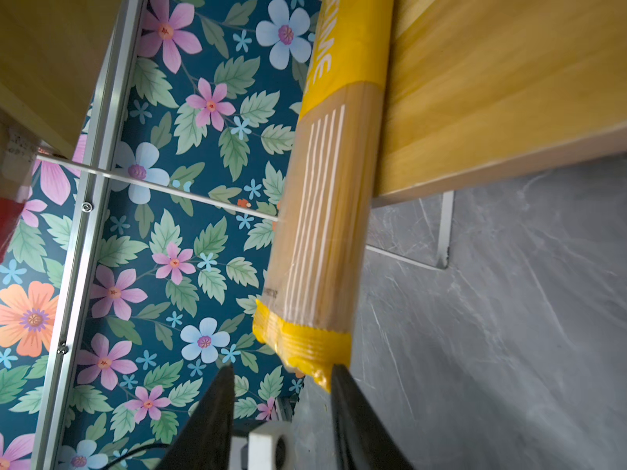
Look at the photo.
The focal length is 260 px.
Does the yellow pack at (318, 227) lie on the left-hand or right-hand side of the gripper? Right
How far forward must the end effector still travel before its fingertips draw level with the yellow pack at (318, 227)? 43 mm
In the wrist camera's image, what's the vertical gap between the yellow pack at (318, 227) and the gripper's pointing direction? Up by 34 mm
